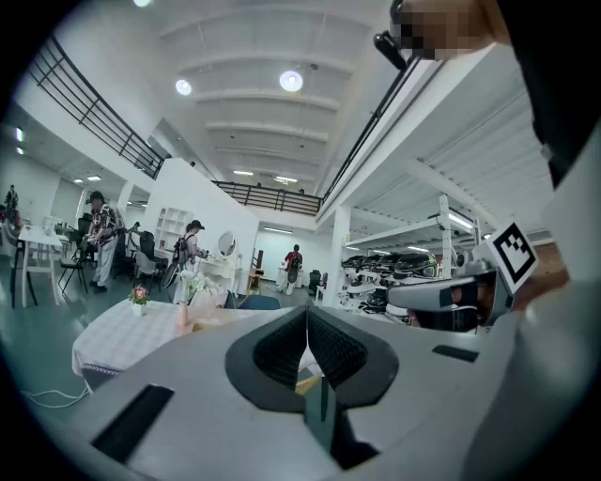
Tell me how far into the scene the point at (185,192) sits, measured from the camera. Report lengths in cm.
I'd estimate 326.0 centimetres.
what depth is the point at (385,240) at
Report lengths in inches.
The point at (385,240) sits about 63.3 inches away.
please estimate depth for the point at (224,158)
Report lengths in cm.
The camera is 619.8 centimetres from the point at (224,158).
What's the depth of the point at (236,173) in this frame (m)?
Close to 6.944 metres.
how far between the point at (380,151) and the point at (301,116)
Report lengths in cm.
It comes to 419.0 centimetres.
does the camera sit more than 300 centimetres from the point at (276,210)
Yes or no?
yes
